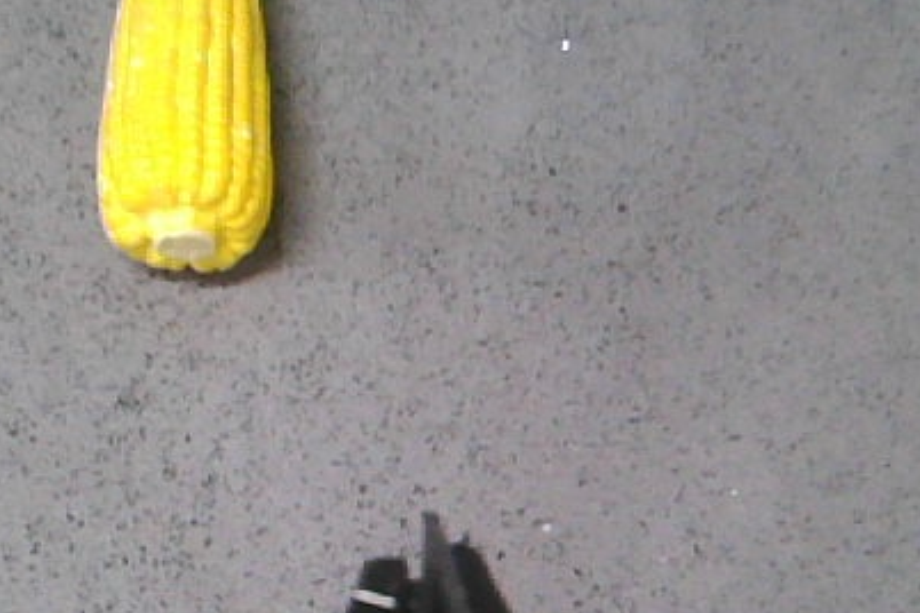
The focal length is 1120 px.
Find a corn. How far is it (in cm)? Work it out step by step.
Pixel: (188, 94)
Edges: (108, 70), (266, 70)
Span in pixels = 266 − 108 = 158 px
True span ≈ 4.8 cm
Depth = focal length × true span ÷ span in pixels = 1120 × 4.8 ÷ 158 = 34.0 cm
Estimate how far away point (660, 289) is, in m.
0.351
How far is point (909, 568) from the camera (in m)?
0.299
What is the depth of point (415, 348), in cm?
33.5
